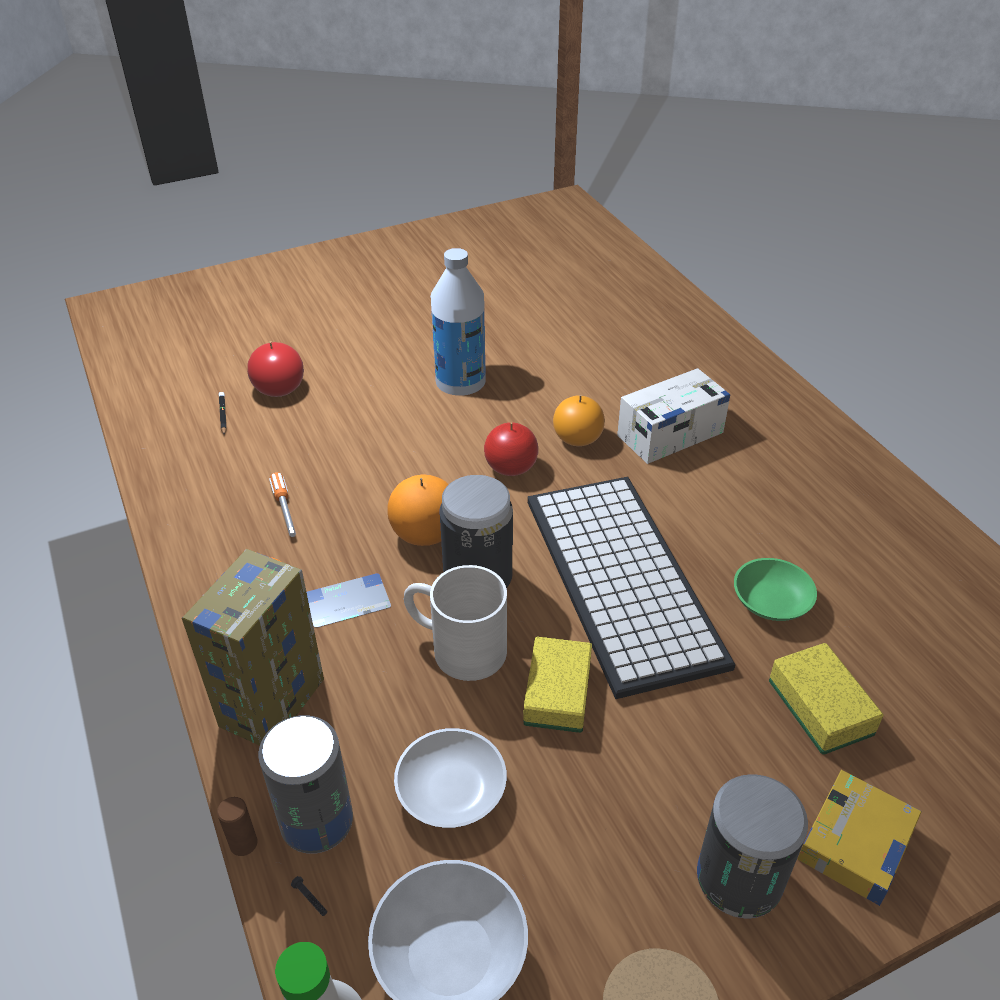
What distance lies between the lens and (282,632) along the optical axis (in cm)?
91.8

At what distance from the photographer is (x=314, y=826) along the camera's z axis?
855 millimetres

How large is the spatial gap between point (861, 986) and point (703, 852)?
16.4 centimetres

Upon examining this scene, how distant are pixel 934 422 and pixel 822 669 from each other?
1706mm

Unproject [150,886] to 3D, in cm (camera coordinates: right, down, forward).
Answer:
(-56.3, 62.3, 161.6)

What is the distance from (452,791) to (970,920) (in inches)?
17.97

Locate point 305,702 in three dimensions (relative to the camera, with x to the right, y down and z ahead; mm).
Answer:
(-195, 203, 1004)

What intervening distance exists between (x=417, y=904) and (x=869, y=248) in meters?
2.805

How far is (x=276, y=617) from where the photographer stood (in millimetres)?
899

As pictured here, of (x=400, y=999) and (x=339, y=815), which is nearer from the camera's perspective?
(x=400, y=999)

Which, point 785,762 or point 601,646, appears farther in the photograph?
point 601,646

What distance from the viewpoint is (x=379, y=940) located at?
0.807m

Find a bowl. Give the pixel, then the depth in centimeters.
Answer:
[775,589], 111.0 centimeters

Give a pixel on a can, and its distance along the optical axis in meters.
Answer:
[751,845], 0.775 meters

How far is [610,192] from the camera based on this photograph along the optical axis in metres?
3.393

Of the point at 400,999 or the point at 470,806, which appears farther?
the point at 470,806

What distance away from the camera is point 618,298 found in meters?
1.559

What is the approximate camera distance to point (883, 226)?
3.212 metres

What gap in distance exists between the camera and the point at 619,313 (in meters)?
1.528
